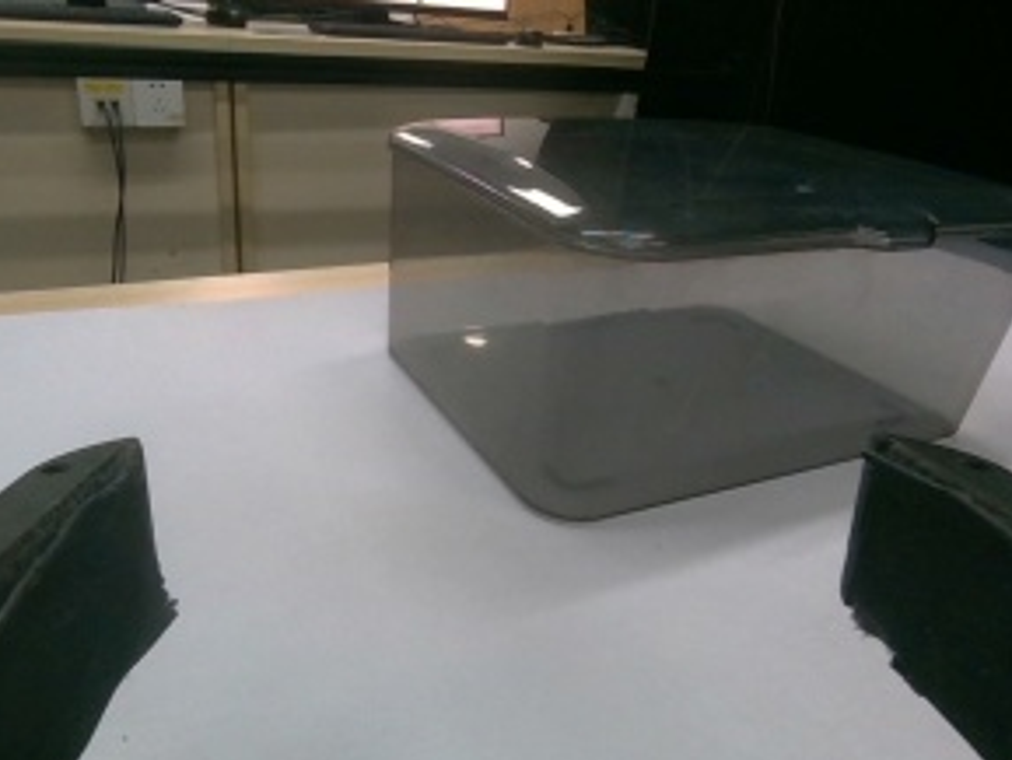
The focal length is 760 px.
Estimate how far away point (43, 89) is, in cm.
123.5
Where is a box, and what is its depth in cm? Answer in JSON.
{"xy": [698, 299], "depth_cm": 22.8}
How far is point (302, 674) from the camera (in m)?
0.198
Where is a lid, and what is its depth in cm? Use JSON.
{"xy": [639, 187], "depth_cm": 25.4}
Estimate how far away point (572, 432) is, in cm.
24.5
